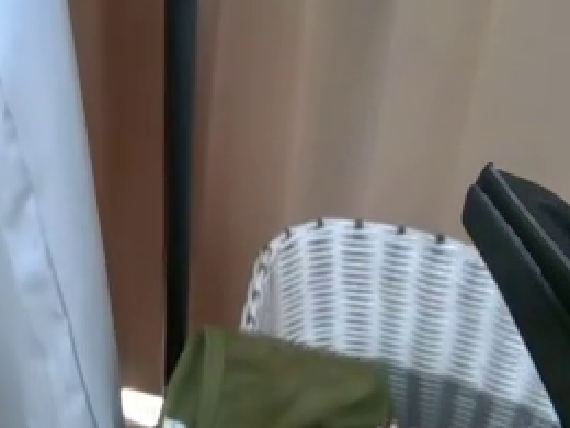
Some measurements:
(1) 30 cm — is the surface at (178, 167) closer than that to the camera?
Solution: no
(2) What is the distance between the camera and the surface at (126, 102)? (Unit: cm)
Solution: roughly 67.5 cm
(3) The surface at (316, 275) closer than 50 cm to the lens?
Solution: no
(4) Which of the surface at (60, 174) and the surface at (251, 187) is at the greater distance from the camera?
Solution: the surface at (251, 187)
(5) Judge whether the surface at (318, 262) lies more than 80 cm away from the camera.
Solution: no
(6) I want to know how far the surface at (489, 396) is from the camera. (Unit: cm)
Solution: roughly 70.1 cm
